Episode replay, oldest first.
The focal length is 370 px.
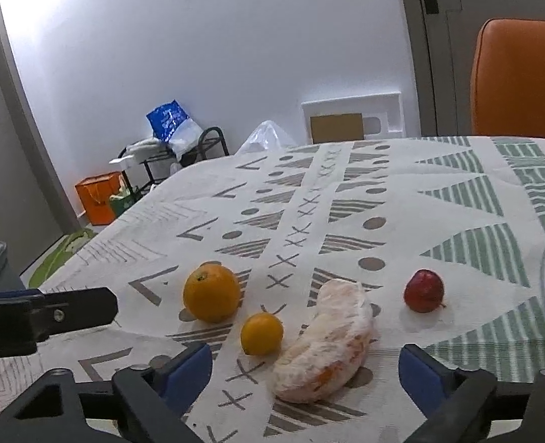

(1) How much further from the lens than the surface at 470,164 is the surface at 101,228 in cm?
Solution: 213.0 cm.
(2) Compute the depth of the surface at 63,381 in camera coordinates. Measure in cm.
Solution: 7.7 cm.
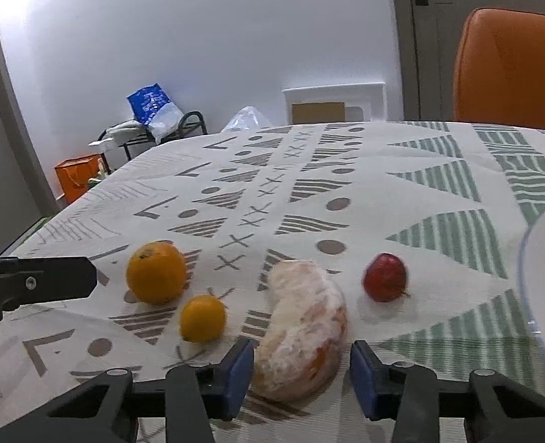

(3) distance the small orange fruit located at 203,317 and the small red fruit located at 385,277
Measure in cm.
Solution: 9.5 cm.
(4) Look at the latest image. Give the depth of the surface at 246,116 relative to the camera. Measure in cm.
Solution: 162.4 cm.
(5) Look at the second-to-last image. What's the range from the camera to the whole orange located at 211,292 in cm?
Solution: 23.6 cm.
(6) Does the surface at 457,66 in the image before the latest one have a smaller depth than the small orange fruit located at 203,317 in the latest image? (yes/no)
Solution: No.
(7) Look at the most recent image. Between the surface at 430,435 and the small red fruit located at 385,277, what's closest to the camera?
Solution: The surface at 430,435.
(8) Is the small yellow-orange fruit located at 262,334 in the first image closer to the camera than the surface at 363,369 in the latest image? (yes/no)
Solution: No.
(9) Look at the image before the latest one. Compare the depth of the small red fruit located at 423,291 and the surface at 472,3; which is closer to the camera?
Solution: The small red fruit located at 423,291.
